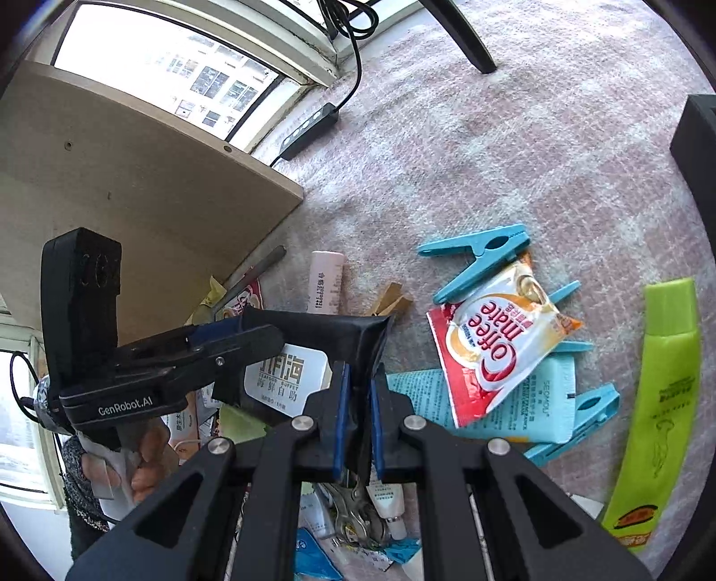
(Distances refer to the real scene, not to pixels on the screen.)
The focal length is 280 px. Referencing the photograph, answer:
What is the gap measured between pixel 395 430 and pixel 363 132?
19.0 centimetres

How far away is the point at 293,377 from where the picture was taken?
14.3 cm

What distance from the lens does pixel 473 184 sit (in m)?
0.127

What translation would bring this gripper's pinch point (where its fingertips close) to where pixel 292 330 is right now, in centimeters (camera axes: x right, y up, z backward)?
(-3.8, 1.9, -2.2)

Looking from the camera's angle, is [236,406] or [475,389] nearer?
[475,389]

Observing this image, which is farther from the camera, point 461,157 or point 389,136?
point 389,136

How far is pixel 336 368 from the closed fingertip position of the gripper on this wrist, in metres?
0.021

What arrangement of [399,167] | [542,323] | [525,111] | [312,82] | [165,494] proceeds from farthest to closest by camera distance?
1. [312,82]
2. [399,167]
3. [525,111]
4. [542,323]
5. [165,494]

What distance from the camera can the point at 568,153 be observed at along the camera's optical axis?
94 millimetres

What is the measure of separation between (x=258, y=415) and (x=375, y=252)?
125 mm

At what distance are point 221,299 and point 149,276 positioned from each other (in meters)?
0.092

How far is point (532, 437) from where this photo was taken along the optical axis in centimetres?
7.9

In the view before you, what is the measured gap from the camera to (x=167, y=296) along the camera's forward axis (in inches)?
10.72

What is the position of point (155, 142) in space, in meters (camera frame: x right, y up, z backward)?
(-0.136, 0.104, -0.124)

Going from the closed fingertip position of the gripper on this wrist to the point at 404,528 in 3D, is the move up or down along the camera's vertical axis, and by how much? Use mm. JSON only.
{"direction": "down", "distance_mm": 104}

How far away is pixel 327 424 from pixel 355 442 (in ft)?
0.153

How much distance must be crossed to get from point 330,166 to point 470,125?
0.356 ft

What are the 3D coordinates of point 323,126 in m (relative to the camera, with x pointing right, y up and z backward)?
(-0.029, 0.140, -0.192)

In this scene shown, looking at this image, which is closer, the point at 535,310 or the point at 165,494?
the point at 165,494

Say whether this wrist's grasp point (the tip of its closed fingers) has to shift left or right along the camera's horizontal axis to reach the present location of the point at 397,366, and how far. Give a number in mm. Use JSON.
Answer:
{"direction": "right", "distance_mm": 20}

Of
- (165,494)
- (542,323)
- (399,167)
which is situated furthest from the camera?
(399,167)

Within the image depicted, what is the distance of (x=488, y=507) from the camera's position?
0.165 feet

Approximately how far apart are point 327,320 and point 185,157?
15.0 cm

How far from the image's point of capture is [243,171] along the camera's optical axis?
16.9cm

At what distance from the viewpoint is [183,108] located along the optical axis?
0.713 feet

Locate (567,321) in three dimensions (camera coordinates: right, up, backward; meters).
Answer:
(0.071, -0.008, -0.074)

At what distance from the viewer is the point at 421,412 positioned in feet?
0.361
